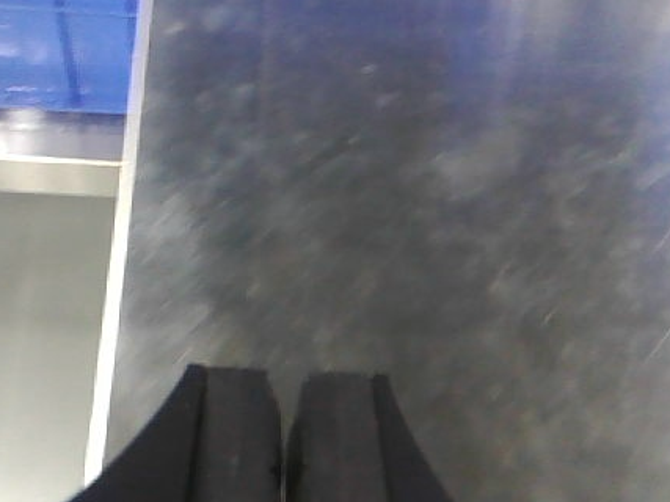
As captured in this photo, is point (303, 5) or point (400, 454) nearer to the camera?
point (400, 454)

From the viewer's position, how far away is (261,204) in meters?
0.277

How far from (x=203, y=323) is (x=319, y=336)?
3.8cm

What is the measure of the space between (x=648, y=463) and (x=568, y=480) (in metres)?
0.028

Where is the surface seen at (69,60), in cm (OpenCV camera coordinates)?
(-25.5, -18.4, 73.4)

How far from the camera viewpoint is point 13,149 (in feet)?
2.449

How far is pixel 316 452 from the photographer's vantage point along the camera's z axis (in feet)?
0.315

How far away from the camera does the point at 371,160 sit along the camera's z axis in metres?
0.298

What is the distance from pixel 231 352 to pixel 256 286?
0.085 ft

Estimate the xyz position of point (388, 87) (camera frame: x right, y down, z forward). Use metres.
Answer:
(0.021, -0.067, 0.322)

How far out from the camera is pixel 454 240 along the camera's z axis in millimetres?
284

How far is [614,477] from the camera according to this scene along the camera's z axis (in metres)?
0.248

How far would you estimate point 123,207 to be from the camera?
0.266 m

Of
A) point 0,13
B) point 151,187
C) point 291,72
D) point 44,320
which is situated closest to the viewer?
point 151,187

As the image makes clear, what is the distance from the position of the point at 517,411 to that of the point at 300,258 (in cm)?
8.6

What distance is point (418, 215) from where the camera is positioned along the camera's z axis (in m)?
0.287

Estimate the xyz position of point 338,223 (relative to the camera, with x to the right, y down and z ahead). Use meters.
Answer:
(0.001, -0.010, 0.278)

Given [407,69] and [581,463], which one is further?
[407,69]

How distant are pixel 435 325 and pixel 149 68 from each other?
0.498ft

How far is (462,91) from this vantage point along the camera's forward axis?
0.327m

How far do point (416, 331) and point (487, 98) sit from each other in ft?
0.383

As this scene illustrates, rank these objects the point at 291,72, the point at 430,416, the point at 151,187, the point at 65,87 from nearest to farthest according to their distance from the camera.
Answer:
the point at 430,416, the point at 151,187, the point at 291,72, the point at 65,87

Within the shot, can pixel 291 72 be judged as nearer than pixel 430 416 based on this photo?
No
